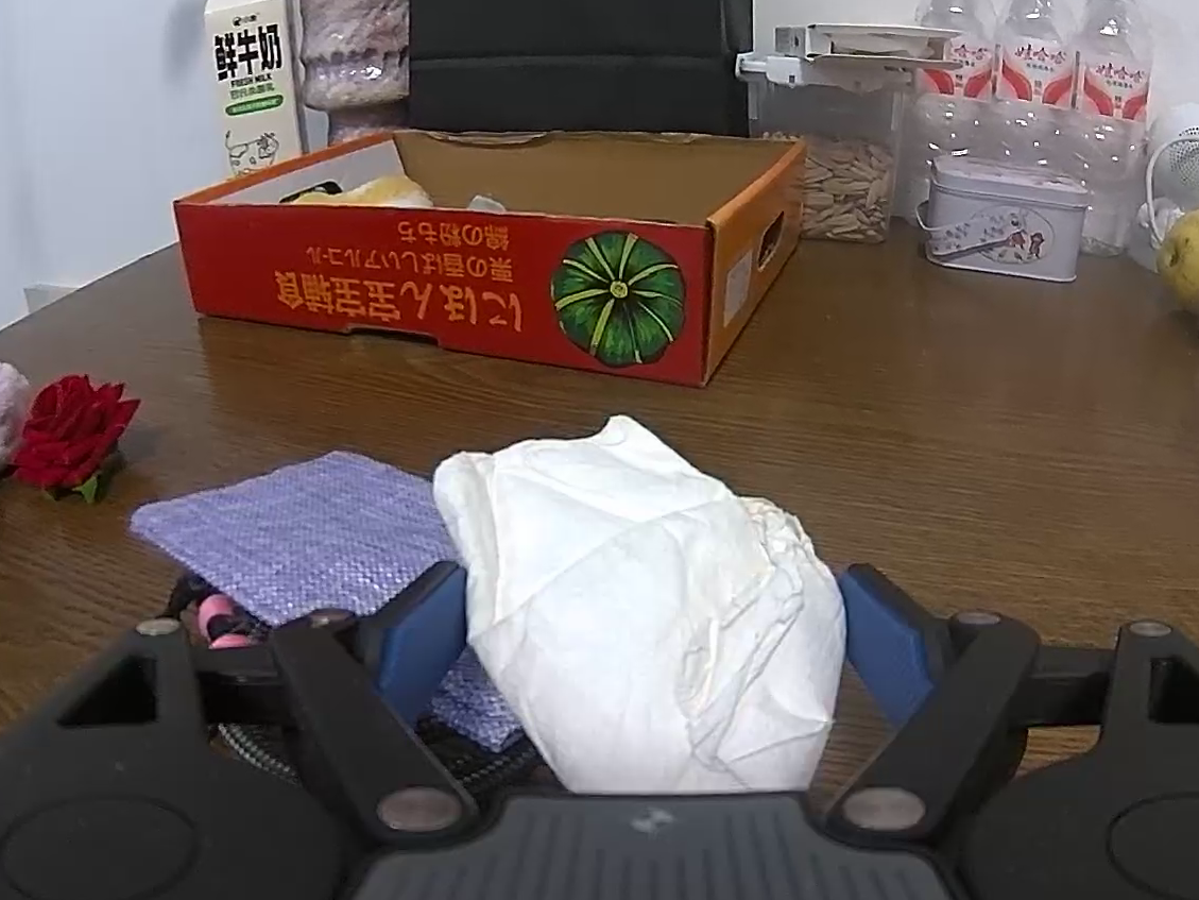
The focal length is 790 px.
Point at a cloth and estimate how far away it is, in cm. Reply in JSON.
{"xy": [655, 620], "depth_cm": 12.4}
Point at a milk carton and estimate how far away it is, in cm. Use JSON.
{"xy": [249, 11], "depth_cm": 53.5}
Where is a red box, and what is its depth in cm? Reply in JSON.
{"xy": [632, 255], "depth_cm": 31.2}
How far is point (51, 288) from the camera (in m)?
1.015
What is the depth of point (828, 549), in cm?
23.7
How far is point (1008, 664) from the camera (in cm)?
8.0
